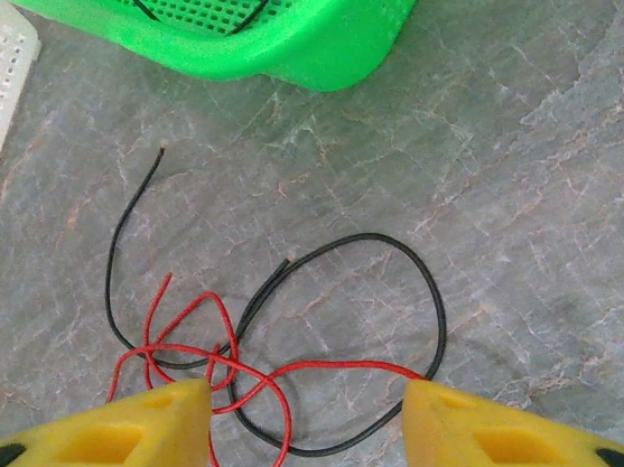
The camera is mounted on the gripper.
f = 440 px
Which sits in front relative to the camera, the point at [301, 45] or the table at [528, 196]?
It looks like the point at [301, 45] is nearer.
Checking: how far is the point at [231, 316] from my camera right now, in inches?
Its depth is about 10.0 in.
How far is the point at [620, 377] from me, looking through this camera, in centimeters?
It's 16.7 cm away.
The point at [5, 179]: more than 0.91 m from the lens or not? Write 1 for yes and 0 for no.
0
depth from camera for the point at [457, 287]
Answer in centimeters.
Roughly 20.0 cm from the viewpoint.
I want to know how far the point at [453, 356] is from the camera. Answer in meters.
It's 0.196 m away.
